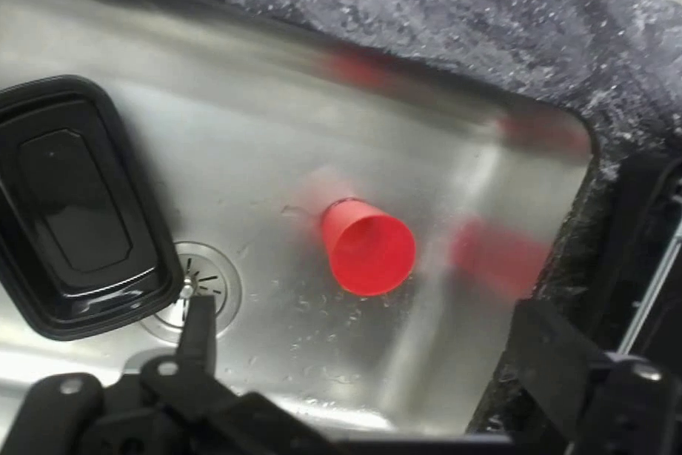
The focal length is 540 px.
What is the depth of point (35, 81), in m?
0.42
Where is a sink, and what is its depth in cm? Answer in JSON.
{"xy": [252, 128], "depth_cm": 50.3}
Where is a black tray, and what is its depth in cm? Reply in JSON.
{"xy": [59, 202], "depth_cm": 50.3}
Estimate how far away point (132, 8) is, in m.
0.45
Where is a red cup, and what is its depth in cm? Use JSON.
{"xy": [370, 247], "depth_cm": 47.5}
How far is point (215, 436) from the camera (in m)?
0.09
